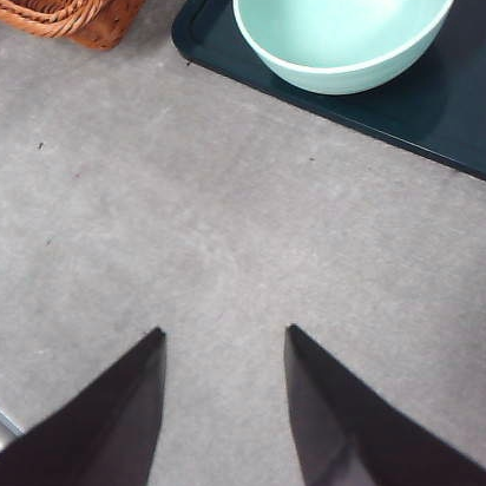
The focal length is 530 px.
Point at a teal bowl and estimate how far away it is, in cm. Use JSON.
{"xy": [337, 11], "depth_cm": 34.3}
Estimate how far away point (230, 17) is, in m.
0.374
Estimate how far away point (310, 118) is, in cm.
33.3
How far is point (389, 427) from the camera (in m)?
0.079
